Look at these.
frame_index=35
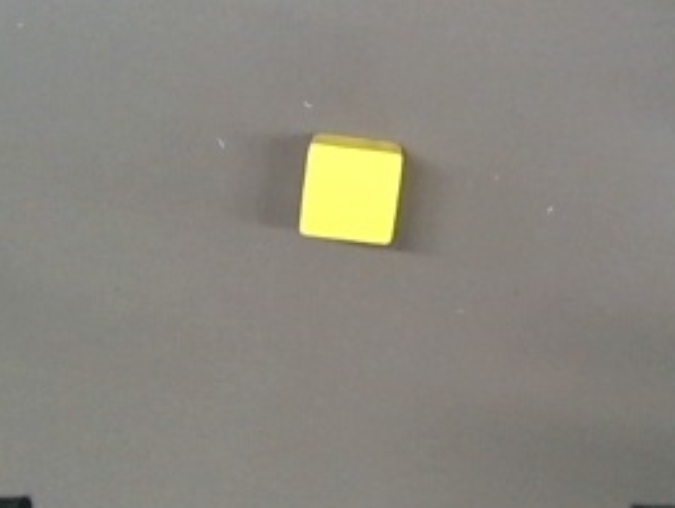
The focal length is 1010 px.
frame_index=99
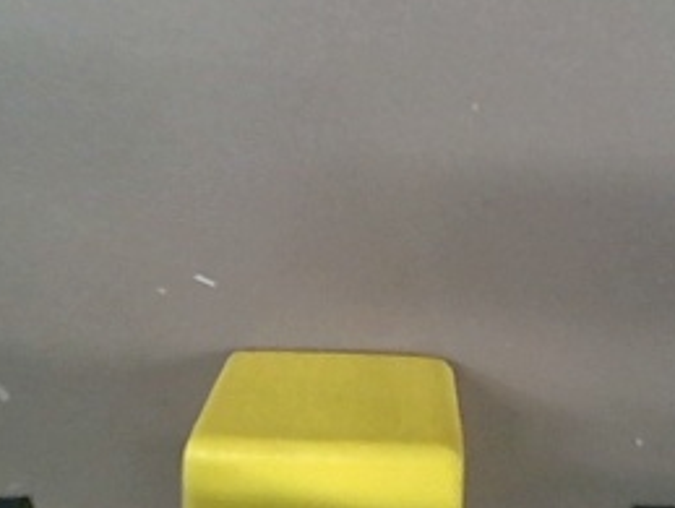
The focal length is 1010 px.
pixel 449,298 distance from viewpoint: 9 inches
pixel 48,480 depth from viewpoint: 9 inches
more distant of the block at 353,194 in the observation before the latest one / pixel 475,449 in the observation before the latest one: pixel 475,449 in the observation before the latest one
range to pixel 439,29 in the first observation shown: 22 inches
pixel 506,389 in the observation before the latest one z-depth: 24 inches
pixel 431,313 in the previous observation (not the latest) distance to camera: 23 inches
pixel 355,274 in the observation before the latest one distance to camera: 23 inches
